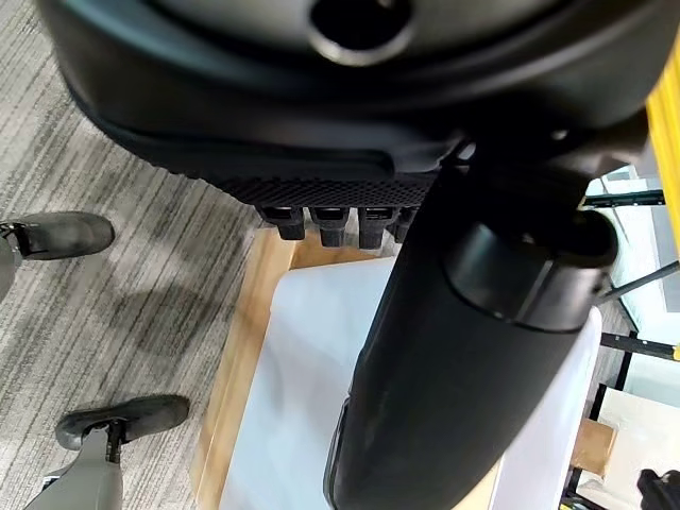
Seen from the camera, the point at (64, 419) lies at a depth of 47 centimeters.
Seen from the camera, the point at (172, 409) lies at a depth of 52 centimeters.
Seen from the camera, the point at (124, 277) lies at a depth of 49 centimeters.
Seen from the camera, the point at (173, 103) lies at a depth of 4 centimeters.
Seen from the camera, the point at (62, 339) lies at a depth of 47 centimeters.
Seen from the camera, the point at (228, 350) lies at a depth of 56 centimeters.
